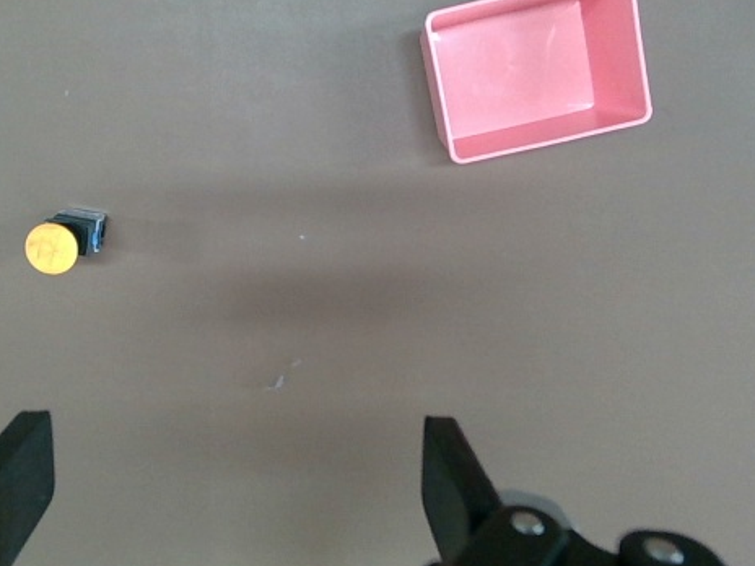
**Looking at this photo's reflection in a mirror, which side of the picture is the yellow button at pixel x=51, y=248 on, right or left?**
right

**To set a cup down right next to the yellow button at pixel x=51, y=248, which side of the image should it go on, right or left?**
left

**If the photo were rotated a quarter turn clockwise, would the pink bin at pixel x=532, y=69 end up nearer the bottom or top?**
bottom

